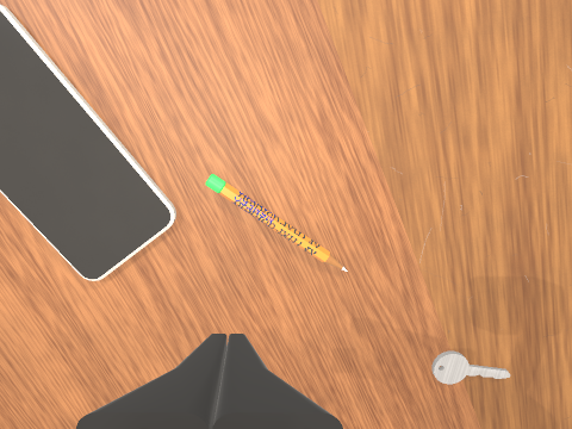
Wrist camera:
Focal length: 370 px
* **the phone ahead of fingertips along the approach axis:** 0.115 m
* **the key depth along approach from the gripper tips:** 0.118 m
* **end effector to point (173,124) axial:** 0.124 m
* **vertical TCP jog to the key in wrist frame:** 0.101 m down
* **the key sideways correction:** 0.154 m to the right
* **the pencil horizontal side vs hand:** Right
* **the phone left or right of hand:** Left
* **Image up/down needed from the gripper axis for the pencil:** Up
